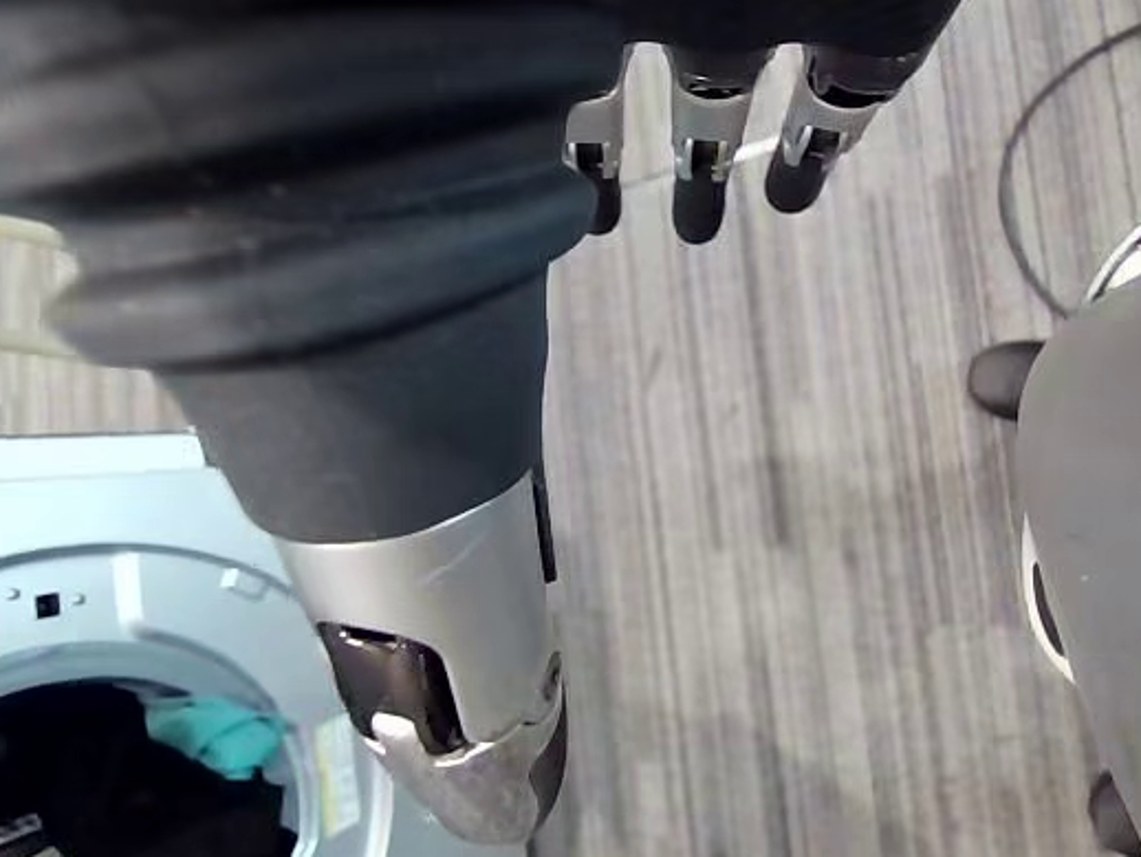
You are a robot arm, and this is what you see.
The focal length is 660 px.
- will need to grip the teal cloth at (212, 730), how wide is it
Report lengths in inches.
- roughly 2.0 in
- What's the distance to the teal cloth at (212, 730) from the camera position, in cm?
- roughly 51.5 cm
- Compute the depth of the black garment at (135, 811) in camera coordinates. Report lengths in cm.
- roughly 49.2 cm
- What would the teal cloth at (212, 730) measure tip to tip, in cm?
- roughly 10.3 cm
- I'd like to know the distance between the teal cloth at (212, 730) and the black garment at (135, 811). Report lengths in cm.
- roughly 7.3 cm
